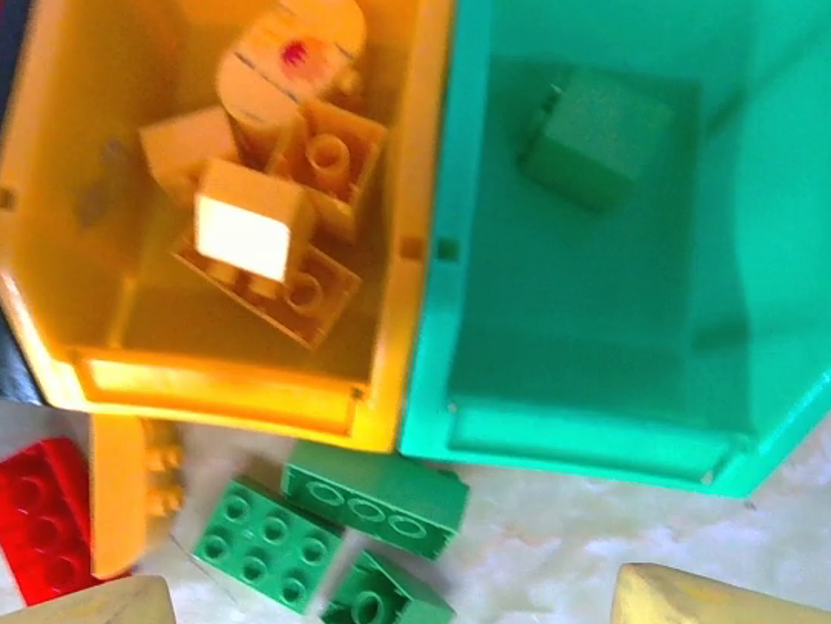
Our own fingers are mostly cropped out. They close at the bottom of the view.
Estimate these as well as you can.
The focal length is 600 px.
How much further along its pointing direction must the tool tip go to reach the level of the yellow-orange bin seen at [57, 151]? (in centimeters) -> About 11.7 cm.
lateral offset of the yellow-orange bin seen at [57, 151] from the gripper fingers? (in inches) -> Left by 3.9 in.
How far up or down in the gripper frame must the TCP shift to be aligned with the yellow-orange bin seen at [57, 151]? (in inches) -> Up by 2.2 in.
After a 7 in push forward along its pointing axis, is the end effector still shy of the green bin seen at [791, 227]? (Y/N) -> N.
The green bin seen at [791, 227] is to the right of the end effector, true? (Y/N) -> Y.
